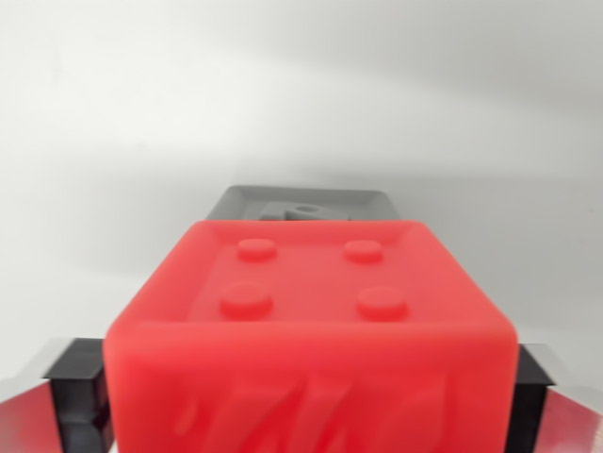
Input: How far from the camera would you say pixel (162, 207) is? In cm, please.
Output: It's roughly 16.6 cm from the lens.
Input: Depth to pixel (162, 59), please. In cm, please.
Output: It's roughly 15.2 cm from the lens.
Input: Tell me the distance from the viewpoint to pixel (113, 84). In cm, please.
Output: The camera is 15.4 cm from pixel (113, 84).
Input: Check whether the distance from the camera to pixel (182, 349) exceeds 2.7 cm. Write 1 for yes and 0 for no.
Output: 1
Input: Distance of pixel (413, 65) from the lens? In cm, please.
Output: The camera is 15.1 cm from pixel (413, 65).
